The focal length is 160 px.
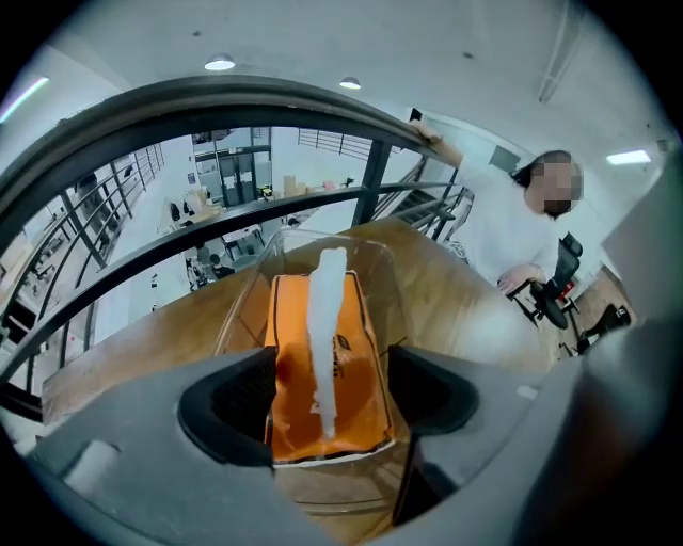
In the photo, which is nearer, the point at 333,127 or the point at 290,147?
the point at 333,127

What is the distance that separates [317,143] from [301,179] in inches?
84.21

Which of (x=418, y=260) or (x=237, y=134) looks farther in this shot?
(x=237, y=134)

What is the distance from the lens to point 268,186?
7.663 metres

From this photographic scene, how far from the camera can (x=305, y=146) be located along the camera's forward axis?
6.450 meters

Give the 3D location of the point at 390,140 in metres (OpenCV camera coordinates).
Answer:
(0.141, -0.368, 0.370)

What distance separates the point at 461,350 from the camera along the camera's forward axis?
0.218 meters

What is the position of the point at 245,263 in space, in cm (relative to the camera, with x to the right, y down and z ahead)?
(-319.2, -22.3, 502.6)

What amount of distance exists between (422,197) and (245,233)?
18.514ft

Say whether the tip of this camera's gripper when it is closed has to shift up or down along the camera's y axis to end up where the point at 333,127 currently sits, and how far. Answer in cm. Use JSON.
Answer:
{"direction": "up", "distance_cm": 33.1}

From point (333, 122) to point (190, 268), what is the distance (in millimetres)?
5883

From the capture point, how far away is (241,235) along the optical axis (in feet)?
16.135

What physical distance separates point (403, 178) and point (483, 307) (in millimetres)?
4282

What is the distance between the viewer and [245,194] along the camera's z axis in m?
7.117

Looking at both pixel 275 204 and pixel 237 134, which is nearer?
pixel 275 204

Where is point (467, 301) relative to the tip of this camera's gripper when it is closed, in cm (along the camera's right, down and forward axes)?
(27.6, 1.5, 18.9)

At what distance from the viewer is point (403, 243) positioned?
41.6 centimetres

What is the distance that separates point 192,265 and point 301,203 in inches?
222.41

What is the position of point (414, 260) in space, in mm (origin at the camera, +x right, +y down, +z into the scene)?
(182, -24, 371)

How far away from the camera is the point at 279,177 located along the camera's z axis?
24.299 ft

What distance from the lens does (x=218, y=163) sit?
16.794 feet

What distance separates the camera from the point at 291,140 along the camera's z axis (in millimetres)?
6335

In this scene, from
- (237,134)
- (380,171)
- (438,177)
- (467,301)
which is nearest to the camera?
(467,301)

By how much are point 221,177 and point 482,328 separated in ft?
29.142

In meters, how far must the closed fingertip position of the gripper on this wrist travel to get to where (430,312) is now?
0.229

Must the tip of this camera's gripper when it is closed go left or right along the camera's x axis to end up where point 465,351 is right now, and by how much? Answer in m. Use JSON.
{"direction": "right", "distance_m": 0.208}

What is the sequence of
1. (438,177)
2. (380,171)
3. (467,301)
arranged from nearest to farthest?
(467,301) → (380,171) → (438,177)
